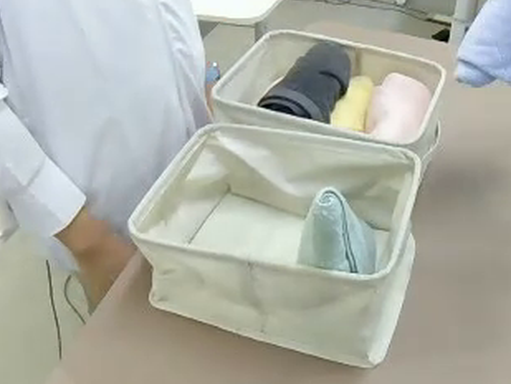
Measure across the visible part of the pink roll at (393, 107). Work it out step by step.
True size ≈ 8.2 cm
Edge pixels: (371, 100), (426, 118)
Size in pixels = √((426 − 371)² + (118 − 100)²) = 58 px
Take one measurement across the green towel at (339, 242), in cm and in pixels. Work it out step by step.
True size ≈ 6.7 cm
Edge pixels: (335, 271), (347, 202)
Size in pixels = √((347 − 335)² + (271 − 202)²) = 70 px
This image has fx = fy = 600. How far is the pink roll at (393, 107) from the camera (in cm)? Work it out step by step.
Distance = focal length × true size ÷ size in pixels = 600 × 8.2 ÷ 58 = 84.8 cm
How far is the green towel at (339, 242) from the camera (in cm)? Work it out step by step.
Distance = focal length × true size ÷ size in pixels = 600 × 6.7 ÷ 70 = 57.4 cm
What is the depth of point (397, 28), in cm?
335.4
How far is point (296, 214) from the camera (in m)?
0.782
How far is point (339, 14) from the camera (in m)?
3.477
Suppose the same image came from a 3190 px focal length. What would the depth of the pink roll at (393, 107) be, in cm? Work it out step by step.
Distance = focal length × true size ÷ size in pixels = 3190 × 8.2 ÷ 58 = 451.0 cm
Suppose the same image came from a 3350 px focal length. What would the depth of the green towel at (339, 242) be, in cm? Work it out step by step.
Distance = focal length × true size ÷ size in pixels = 3350 × 6.7 ÷ 70 = 320.6 cm
